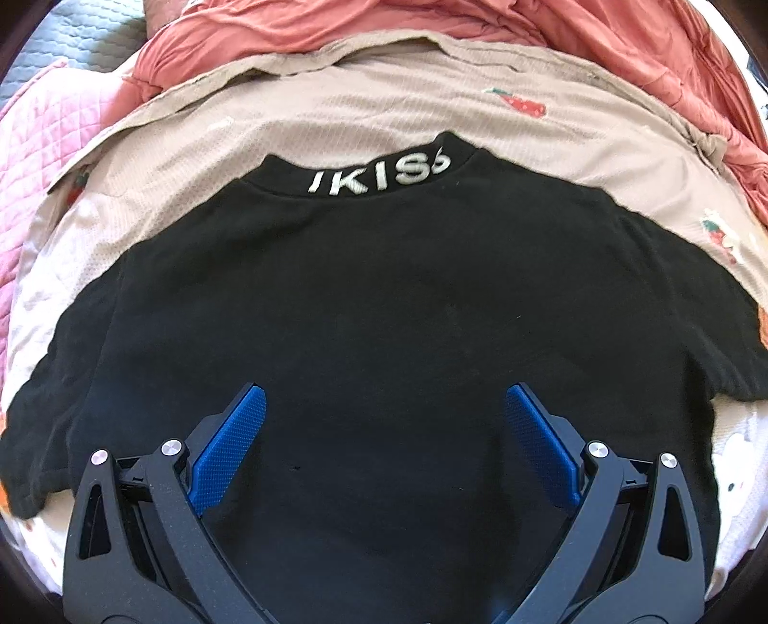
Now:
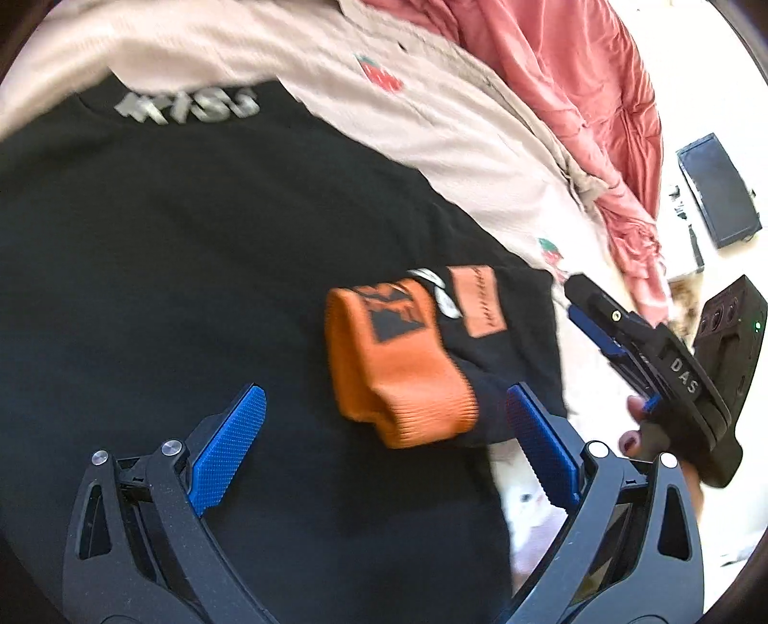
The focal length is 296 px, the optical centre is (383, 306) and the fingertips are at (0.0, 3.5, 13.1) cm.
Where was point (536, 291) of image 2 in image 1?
[721, 278]
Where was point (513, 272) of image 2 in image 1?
[698, 265]
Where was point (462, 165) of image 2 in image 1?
[624, 171]
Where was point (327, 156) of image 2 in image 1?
[534, 197]
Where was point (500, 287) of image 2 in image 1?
[693, 282]
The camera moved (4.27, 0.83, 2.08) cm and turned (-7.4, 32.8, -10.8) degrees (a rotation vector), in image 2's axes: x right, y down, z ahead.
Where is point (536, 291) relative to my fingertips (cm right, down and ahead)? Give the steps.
Match in image 1: (721, 278)
Lens distortion: too large to triangulate
Estimated depth ≈ 21.2 cm
Right of the camera ≈ 12.1 cm
Down from the camera ≈ -1.2 cm
From the fingertips = (right, down, depth) - fingertips = (12.1, -1.2, 21.2) - (0.0, 3.5, 13.1) = (12.1, -4.7, 8.1) cm
Between the fingers? no
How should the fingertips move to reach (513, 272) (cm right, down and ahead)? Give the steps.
Match in image 1: (698, 265)
Lens distortion: too large to triangulate
Estimated depth ≈ 20.9 cm
Right of the camera ≈ 9.9 cm
Down from the camera ≈ -2.6 cm
From the fingertips = (right, down, depth) - fingertips = (9.9, -2.6, 20.9) - (0.0, 3.5, 13.1) = (9.9, -6.1, 7.8) cm
Between the fingers? no
